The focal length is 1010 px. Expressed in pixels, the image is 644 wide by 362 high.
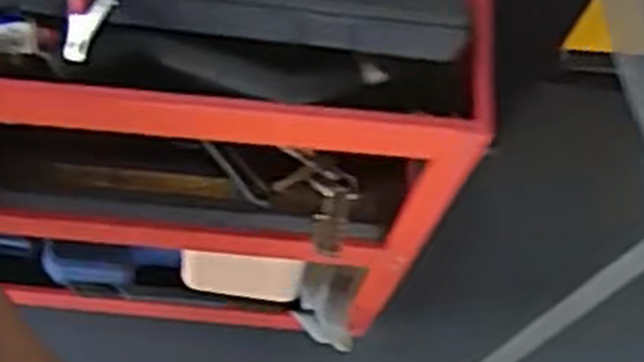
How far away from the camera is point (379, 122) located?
89.4cm

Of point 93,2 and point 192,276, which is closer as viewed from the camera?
point 93,2

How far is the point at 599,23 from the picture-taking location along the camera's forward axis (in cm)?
165.5

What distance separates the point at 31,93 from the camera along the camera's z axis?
878mm

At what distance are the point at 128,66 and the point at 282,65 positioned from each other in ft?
0.45

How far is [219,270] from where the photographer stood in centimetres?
137.5

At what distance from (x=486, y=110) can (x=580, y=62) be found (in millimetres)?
882

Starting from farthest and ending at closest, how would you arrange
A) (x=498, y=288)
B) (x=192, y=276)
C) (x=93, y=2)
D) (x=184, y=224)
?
1. (x=498, y=288)
2. (x=192, y=276)
3. (x=184, y=224)
4. (x=93, y=2)

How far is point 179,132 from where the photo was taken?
89.9 centimetres

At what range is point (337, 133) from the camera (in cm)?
90.3

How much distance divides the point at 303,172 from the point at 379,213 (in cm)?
9.7

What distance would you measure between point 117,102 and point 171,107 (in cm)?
4.8

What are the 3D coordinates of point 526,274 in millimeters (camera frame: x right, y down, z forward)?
(304, 141, 1550)

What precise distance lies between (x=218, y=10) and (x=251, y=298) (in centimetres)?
58.9

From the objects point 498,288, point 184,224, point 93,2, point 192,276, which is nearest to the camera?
point 93,2

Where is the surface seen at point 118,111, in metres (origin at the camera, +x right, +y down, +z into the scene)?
(-0.179, -0.061, 0.887)

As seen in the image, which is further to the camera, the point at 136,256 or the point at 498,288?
the point at 498,288

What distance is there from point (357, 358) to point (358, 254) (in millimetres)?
454

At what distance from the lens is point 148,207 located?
1.16 metres

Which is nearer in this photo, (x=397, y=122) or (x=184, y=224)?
(x=397, y=122)

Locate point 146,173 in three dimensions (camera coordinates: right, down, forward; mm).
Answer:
(-204, -9, 1170)

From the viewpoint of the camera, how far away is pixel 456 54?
2.945 feet

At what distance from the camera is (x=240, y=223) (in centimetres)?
116.3
